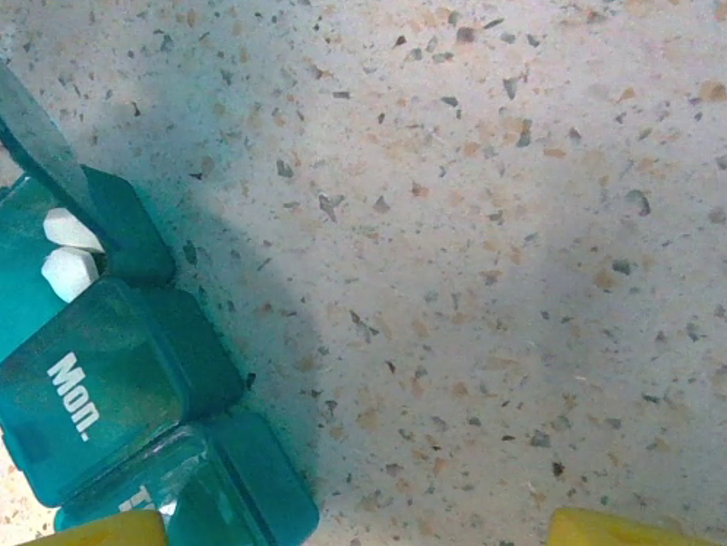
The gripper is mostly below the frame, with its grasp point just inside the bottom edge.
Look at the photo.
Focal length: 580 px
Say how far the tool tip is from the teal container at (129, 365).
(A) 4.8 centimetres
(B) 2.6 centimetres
(A)

